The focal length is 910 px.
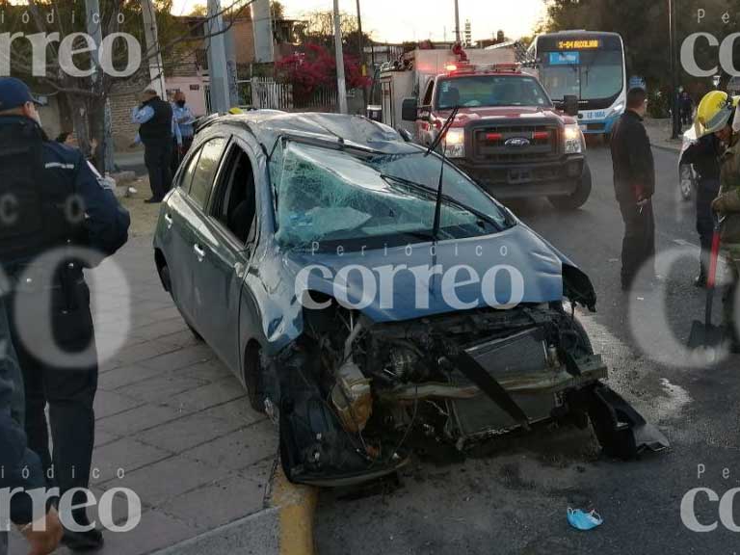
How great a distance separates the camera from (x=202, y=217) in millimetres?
5995

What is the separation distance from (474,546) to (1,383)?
238 centimetres

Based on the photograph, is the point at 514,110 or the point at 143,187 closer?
the point at 514,110

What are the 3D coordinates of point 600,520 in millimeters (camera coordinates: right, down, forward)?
(1037, 1094, 4054)

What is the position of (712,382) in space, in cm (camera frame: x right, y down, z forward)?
(220, 67, 577)

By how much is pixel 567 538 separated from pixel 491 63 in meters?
16.3

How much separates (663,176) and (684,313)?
10.2 meters

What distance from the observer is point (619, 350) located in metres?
6.53

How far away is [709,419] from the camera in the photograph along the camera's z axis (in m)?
5.15

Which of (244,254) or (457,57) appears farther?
(457,57)

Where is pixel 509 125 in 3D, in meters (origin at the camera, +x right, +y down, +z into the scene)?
(1.86, -2.03, 12.11)

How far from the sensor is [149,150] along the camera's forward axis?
14592 mm

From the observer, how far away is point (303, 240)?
4.92 m

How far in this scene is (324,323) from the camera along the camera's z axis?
4535 mm

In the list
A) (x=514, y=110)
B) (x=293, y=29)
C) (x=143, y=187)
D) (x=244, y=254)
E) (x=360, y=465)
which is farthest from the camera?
(x=293, y=29)

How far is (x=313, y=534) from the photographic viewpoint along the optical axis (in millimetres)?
4200

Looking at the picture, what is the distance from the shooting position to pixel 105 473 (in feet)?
15.6

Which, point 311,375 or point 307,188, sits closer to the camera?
point 311,375

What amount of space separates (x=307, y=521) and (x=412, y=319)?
1.05 meters

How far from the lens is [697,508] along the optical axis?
413cm

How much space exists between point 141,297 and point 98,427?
3.47 metres

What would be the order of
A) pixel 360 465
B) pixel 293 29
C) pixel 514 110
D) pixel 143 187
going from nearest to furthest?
pixel 360 465, pixel 514 110, pixel 143 187, pixel 293 29

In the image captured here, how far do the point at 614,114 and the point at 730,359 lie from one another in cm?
1960
